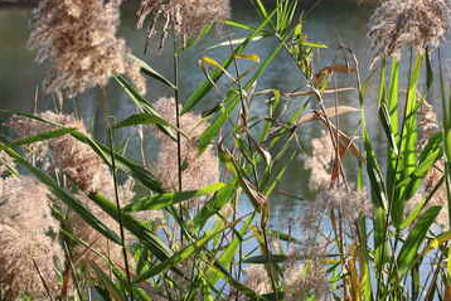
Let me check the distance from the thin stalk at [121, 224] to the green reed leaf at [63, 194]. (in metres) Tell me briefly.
~0.16 m
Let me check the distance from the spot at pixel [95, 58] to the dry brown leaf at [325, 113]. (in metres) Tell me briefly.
~0.69 m
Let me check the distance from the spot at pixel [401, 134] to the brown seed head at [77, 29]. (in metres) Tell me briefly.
~0.91 m
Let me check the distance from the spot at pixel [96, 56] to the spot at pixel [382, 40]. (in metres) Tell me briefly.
~0.64 m
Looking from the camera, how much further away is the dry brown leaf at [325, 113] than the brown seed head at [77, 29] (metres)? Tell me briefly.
Estimated 0.47 m.
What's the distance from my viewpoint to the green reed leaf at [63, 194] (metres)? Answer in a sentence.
I'd estimate 3.22 m.
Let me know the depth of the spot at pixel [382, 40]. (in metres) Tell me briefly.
About 3.20 m from the camera.
